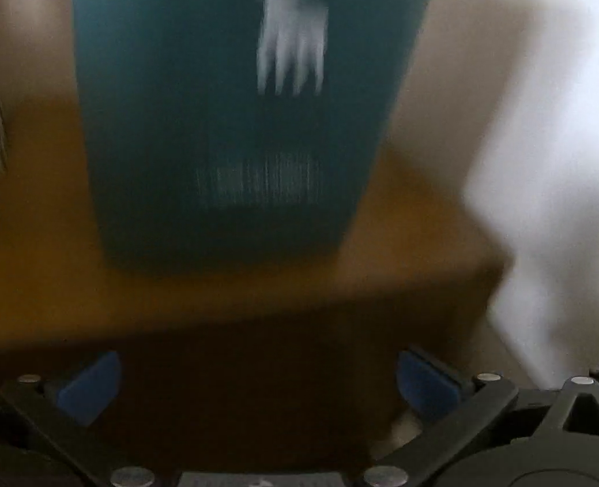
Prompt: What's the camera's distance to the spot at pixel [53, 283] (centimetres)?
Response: The spot at pixel [53, 283] sits about 24.4cm away.

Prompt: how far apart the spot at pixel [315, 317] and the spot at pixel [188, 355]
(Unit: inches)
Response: 3.5in

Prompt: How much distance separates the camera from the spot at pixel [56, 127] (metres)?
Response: I'd say 0.391m.

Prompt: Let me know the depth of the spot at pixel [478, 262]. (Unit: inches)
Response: It's 13.9in away.

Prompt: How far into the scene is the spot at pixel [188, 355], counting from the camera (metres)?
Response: 0.267m or so.

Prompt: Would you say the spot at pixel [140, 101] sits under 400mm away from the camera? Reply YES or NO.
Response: YES

